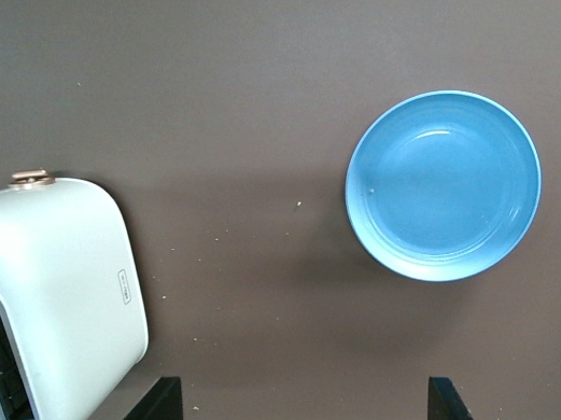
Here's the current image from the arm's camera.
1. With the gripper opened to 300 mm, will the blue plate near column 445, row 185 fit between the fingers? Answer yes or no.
Yes
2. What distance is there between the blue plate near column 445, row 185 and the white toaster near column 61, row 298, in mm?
376 mm
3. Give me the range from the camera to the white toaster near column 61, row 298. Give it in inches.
13.8 in
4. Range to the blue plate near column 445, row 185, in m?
0.444 m
